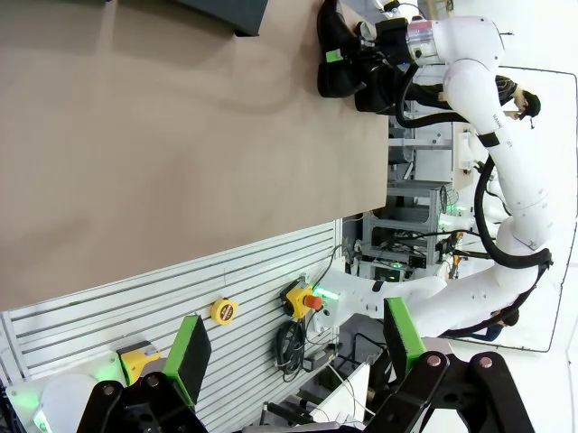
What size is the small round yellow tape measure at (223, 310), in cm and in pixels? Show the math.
Physical size ~ 5.8 cm
Edges: (217, 322), (229, 299)
Size in the image = sqrt((229 - 217)**2 + (322 - 299)**2) = 26 px
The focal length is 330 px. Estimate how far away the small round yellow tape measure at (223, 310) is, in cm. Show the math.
Depth = focal length * physical size / size in the image = 330 * 5.8 / 26 = 73.6 cm
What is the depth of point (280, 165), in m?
0.636
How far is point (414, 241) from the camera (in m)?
2.809
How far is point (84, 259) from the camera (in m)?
0.356
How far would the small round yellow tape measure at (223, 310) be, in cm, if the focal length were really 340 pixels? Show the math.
Depth = focal length * physical size / size in the image = 340 * 5.8 / 26 = 75.8 cm
